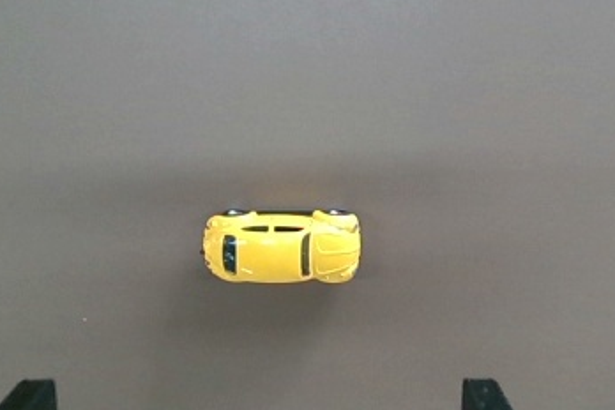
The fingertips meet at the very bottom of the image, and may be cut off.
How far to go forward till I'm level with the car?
Something like 27.1 cm.
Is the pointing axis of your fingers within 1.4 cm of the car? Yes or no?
no
